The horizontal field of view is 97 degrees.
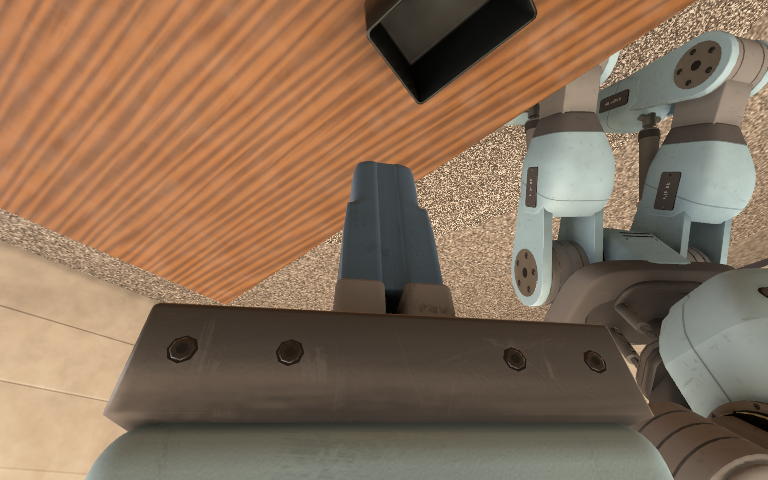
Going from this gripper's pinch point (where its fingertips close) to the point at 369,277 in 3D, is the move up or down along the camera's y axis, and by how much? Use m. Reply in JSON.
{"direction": "down", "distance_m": 0.023}

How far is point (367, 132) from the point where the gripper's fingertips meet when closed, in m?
0.383

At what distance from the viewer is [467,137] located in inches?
19.80

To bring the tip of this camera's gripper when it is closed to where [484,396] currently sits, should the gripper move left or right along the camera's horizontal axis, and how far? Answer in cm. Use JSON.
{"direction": "right", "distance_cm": 2.1}

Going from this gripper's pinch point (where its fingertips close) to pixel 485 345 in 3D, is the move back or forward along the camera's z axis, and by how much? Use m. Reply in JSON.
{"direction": "back", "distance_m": 0.062}

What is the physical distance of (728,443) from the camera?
0.286m

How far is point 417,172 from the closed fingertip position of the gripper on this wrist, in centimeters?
42.8

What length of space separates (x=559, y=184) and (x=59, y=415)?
2.084 metres

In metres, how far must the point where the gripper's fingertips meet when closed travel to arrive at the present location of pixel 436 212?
1.498

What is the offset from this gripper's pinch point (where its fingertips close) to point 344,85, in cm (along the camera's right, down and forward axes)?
(-4.8, -18.4, 30.6)

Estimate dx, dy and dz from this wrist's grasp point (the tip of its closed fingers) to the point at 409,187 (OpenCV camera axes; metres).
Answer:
(0.011, -0.003, -0.022)

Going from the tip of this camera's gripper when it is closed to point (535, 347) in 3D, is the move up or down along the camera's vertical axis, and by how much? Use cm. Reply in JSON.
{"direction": "down", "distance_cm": 3.6}

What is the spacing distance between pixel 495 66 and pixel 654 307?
56.2 cm

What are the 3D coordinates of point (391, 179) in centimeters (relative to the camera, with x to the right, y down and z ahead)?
(0.2, -2.0, 11.1)

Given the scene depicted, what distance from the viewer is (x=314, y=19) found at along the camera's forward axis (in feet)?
1.250

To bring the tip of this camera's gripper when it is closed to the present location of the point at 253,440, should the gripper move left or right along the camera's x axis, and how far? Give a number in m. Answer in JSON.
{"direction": "left", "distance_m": 0.017}

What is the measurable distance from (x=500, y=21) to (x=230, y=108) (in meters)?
0.340

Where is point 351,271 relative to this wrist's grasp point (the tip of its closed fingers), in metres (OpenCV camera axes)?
(-0.005, 0.022, -0.048)

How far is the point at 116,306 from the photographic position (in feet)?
5.941

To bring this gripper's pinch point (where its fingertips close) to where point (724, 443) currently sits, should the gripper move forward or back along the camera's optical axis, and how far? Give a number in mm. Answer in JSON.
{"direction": "forward", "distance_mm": 156}
